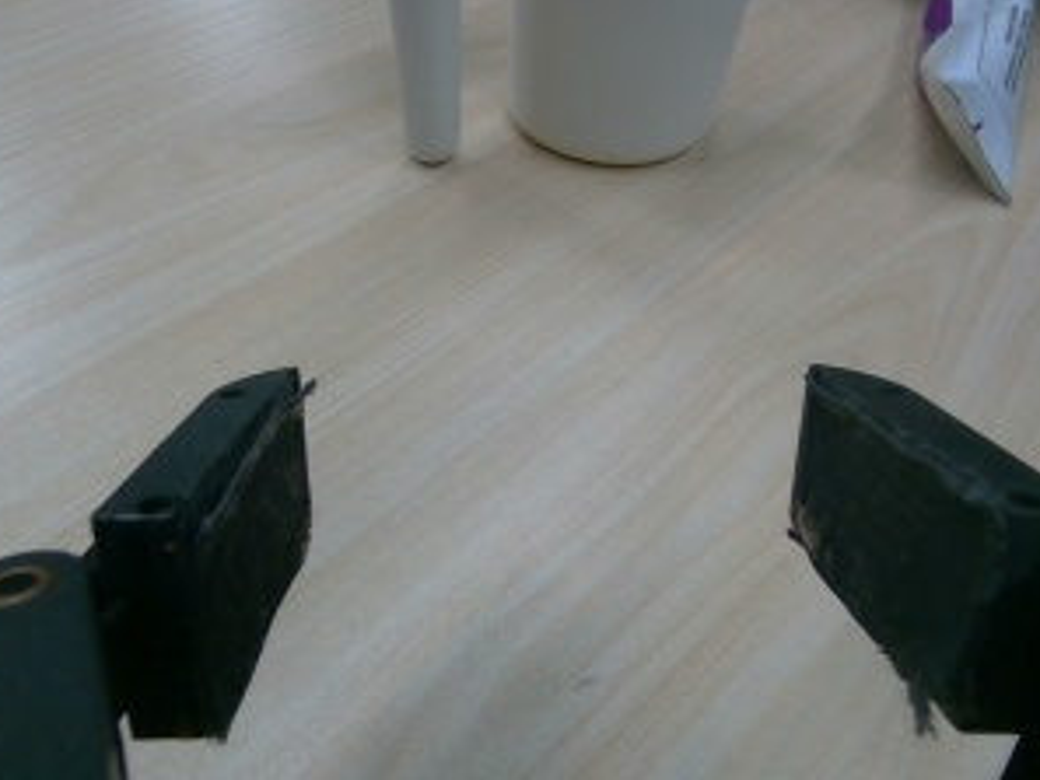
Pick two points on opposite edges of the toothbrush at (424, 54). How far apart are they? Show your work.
Physical span ~ 1.8 cm
Edges: (397, 54), (460, 54)
Span in pixels = 460 - 397 = 63 px
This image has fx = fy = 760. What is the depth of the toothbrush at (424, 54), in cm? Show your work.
Depth = focal length * physical span / span in pixels = 760 * 1.8 / 63 = 21.7 cm
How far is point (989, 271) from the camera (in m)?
0.219
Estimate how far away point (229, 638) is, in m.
0.072
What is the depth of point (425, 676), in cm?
13.4
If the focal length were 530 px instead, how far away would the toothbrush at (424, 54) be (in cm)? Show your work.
Depth = focal length * physical span / span in pixels = 530 * 1.8 / 63 = 15.1 cm
